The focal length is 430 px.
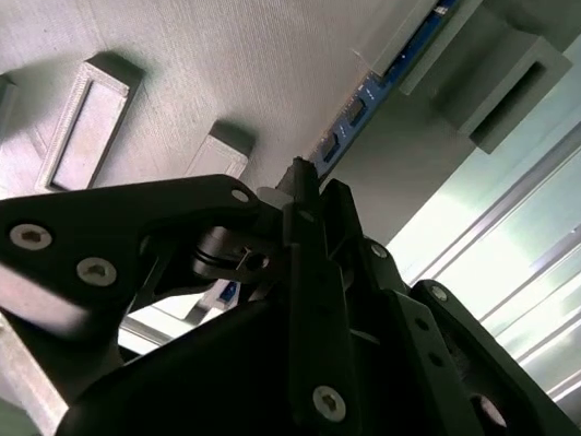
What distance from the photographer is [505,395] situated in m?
0.09

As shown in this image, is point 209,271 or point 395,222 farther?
point 395,222

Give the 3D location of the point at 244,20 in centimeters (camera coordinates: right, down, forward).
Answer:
(-1.6, -6.6, 14.5)

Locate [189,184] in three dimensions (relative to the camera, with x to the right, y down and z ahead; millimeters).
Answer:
(-26, -9, 110)

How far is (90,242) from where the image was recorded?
0.08 metres

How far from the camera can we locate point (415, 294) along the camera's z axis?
120mm

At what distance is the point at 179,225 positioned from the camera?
0.10 m

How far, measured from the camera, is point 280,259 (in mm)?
105

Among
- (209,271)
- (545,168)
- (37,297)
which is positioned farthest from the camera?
(545,168)

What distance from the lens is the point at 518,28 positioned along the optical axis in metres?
0.15

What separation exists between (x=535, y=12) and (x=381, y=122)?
61mm

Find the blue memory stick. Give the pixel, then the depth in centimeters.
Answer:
(393,68), 13.2 centimeters

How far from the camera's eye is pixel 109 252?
0.08 metres

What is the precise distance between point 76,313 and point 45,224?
0.067ft

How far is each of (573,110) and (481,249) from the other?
0.222ft

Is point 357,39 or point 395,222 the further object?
point 395,222

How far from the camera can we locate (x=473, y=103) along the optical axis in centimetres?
14.0

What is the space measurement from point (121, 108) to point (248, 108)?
1.76 inches
